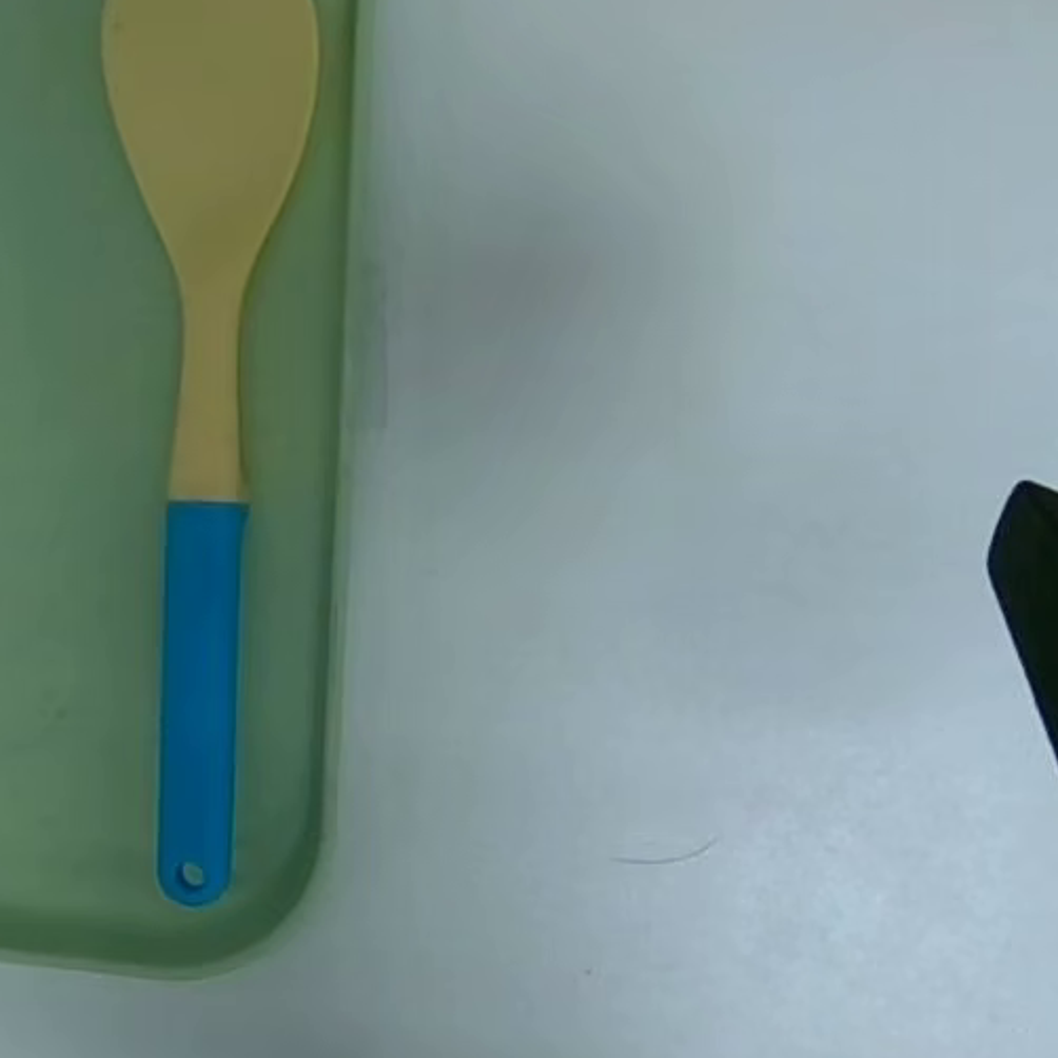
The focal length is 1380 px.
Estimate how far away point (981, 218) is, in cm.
25.2
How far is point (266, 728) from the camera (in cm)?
27.6
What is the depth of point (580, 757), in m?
0.27
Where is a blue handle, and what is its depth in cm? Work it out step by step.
Position in the image: (201, 618)
Edge pixels: (190, 905), (207, 503)
Size in pixels = √((207 - 190)² + (905 - 503)²) = 402 px
True size ≈ 7.8 cm
Depth = focal length × true size / size in pixels = 1380 × 7.8 / 402 = 26.8 cm
